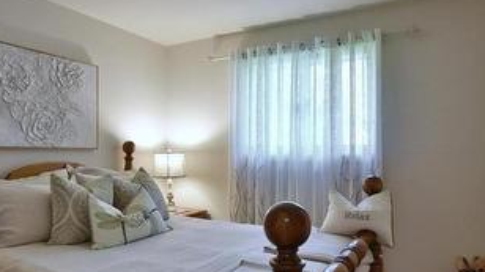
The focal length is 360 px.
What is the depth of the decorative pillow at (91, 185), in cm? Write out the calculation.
Edges: (72, 174), (114, 201)
True size ≈ 30.0 cm
Apparent size = √((114 - 72)² + (201 - 174)²) = 50 px
Depth = focal length × true size / apparent size = 360 × 30.0 / 50 = 216.0 cm
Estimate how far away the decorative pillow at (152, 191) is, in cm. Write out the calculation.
Edges: (134, 172), (169, 213)
True size ≈ 35.8 cm
Apparent size = √((169 - 134)² + (213 - 172)²) = 54 px
Depth = focal length × true size / apparent size = 360 × 35.8 / 54 = 238.7 cm
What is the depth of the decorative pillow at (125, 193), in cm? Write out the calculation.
Edges: (123, 177), (123, 210)
True size ≈ 20.9 cm
Apparent size = 210 - 177 = 33 px
Depth = focal length × true size / apparent size = 360 × 20.9 / 33 = 228.0 cm
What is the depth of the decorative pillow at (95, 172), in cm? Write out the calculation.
Edges: (72, 168), (127, 174)
True size ≈ 40.6 cm
Apparent size = √((127 - 72)² + (174 - 168)²) = 55 px
Depth = focal length × true size / apparent size = 360 × 40.6 / 55 = 265.7 cm
